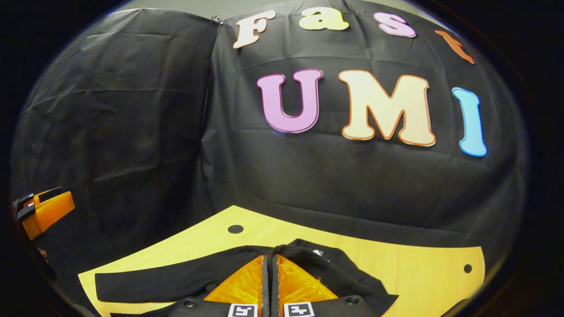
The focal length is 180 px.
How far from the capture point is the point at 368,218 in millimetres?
607

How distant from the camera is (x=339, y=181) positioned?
2.167 ft

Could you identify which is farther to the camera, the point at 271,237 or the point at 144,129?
the point at 144,129

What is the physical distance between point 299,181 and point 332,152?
0.634 feet

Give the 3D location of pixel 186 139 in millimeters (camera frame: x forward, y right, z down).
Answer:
(833, -488, -130)

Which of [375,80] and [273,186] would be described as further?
[273,186]

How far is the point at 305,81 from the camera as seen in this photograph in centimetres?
67.7

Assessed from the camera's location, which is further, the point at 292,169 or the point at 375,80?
the point at 292,169

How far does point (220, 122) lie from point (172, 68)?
1.494 feet

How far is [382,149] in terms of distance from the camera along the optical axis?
1.860ft

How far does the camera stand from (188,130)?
2.748ft

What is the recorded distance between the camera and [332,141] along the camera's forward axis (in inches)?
26.00

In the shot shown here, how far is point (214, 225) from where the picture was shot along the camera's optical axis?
0.533 m

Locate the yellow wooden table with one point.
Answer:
(409, 281)

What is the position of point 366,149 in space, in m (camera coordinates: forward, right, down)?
(0.599, 0.304, -0.050)

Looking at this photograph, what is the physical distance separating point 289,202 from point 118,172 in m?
0.782

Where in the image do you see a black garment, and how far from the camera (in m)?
(165, 283), 0.227 m

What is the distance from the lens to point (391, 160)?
0.555 meters

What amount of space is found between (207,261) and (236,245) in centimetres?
10.8
